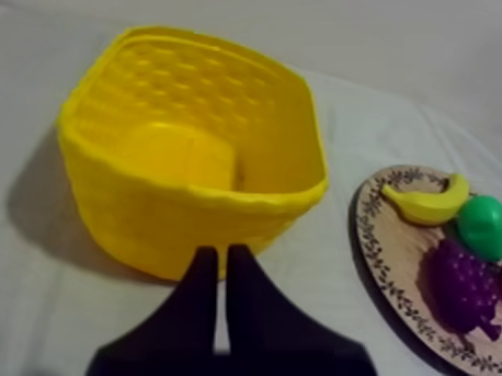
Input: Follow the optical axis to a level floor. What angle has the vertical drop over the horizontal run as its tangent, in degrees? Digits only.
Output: 40
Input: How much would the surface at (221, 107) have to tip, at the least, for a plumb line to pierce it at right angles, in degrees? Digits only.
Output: 81
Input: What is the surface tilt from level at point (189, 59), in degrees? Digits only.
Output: 87
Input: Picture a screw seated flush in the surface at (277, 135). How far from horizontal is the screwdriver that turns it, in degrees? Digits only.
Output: 13
